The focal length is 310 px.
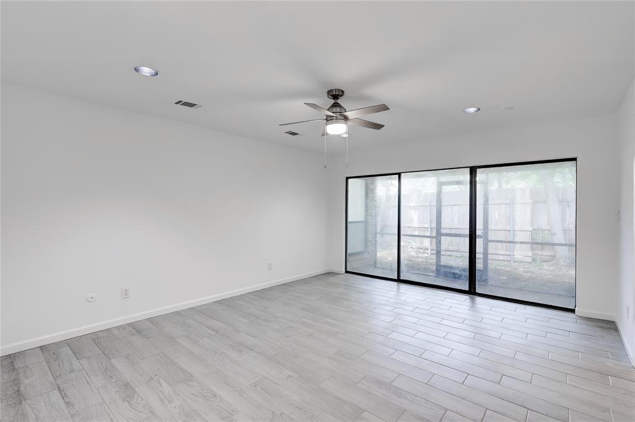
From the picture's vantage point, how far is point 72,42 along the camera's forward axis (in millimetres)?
2260

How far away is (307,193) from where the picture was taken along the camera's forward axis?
6.24m

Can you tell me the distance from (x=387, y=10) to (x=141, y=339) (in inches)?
145

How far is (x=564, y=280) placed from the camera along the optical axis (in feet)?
14.1

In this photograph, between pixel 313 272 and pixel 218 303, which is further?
pixel 313 272

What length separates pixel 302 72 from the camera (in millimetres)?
2701

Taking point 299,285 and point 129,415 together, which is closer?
point 129,415

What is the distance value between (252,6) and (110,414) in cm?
278

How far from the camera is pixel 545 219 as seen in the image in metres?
4.41

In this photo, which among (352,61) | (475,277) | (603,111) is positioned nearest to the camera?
(352,61)

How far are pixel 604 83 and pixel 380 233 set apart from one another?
3.92m

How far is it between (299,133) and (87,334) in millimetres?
3681

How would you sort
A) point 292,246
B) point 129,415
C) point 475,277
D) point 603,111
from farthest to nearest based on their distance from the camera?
point 292,246, point 475,277, point 603,111, point 129,415

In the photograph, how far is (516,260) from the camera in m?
4.63

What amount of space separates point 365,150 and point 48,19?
496 cm

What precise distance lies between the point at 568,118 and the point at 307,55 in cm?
369

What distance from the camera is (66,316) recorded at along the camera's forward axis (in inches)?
130

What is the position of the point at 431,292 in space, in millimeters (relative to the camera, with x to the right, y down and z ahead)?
(1865, 1332, 5109)

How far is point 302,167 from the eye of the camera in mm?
6133

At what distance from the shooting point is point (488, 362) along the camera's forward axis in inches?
109

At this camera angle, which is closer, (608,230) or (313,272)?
(608,230)

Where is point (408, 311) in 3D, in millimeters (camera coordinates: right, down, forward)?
(1216, 1336, 4145)

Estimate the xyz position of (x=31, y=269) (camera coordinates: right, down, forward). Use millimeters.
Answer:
(-2823, 582, 3082)
